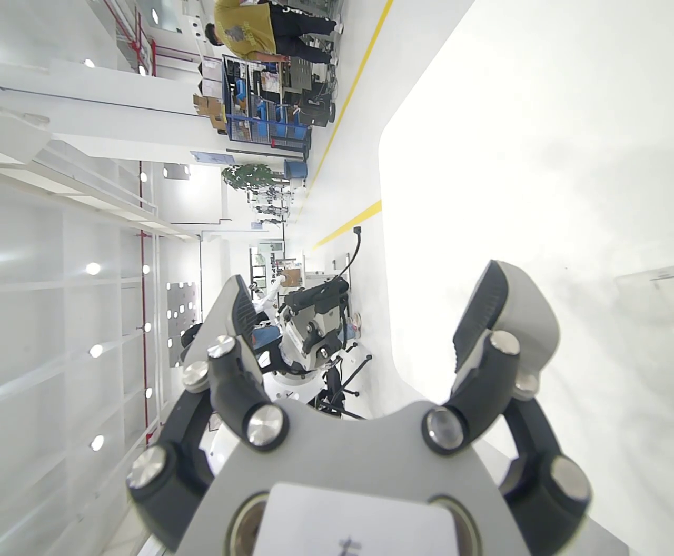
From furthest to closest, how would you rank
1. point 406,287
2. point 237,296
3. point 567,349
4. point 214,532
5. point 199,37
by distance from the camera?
point 199,37
point 406,287
point 567,349
point 237,296
point 214,532

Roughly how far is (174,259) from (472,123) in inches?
305.14

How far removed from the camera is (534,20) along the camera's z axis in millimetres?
243

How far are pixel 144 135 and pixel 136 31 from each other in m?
2.857

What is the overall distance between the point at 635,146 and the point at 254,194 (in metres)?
6.593

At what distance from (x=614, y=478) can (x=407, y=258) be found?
0.370m

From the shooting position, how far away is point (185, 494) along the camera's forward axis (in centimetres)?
5.3

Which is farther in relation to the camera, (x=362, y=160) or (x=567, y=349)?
(x=362, y=160)

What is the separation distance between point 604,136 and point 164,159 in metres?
5.989

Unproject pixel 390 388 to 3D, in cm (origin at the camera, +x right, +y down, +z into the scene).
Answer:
(30.4, 115.7, 210.0)

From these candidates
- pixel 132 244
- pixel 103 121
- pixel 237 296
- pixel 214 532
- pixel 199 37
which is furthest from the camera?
pixel 132 244

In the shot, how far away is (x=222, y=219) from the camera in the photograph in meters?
6.513

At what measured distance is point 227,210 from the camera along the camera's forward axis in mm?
6508

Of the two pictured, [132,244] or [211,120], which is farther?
[132,244]

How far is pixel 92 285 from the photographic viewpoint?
4.246 meters

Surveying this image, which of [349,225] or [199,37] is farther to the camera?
[199,37]

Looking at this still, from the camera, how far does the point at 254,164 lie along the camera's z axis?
5.009 metres

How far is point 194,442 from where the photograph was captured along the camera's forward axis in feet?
0.212

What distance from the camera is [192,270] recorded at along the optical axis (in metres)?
6.345

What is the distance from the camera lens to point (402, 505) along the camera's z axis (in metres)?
0.045

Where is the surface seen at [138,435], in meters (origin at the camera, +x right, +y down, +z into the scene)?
(-4.632, 3.725, 4.972)

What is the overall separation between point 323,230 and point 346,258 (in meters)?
1.194

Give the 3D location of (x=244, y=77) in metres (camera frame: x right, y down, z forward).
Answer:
(-2.032, -3.277, 4.218)
